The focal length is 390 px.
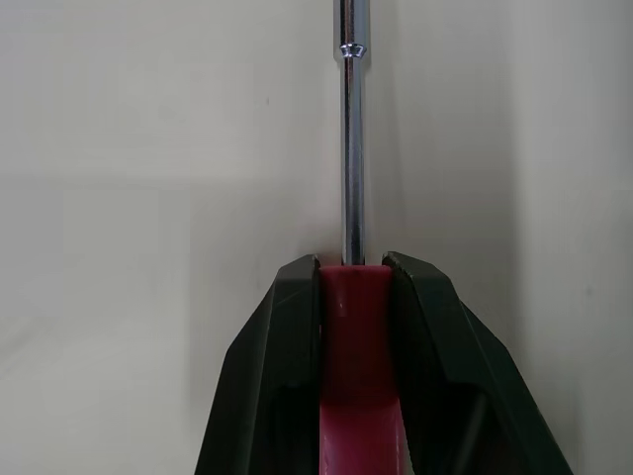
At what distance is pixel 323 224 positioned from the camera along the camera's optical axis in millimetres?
105

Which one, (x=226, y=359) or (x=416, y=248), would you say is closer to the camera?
(x=226, y=359)

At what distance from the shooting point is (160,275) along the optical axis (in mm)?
100

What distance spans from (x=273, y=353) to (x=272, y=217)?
46 millimetres

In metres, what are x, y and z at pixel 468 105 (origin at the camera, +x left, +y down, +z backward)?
(-0.042, -0.037, -0.111)

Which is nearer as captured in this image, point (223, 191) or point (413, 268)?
point (413, 268)

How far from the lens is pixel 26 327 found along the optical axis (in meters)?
0.098

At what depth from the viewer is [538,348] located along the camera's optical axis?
108 mm

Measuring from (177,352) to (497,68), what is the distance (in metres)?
0.120

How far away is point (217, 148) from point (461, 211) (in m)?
0.068

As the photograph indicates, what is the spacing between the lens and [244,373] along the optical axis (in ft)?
0.206

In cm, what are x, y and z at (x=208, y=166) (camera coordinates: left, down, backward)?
(2.9, -1.8, -10.1)

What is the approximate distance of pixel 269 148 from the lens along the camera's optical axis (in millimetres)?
103

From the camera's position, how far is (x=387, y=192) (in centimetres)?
10.3

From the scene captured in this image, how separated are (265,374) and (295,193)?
5.4 cm

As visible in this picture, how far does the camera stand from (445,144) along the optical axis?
10.8cm

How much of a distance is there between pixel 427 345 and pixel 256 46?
87mm

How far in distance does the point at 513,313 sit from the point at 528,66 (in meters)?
0.073

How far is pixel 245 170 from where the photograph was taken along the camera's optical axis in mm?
102

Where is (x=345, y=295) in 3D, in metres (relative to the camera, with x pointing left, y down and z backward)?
(-0.005, 0.013, -0.083)

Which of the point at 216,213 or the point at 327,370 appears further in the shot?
the point at 216,213
